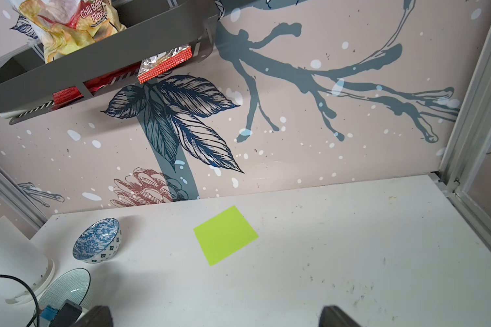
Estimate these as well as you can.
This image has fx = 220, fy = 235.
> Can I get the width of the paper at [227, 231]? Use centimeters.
Somewhere near 12 centimeters.
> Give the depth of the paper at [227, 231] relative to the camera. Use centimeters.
The depth is 50 centimeters.
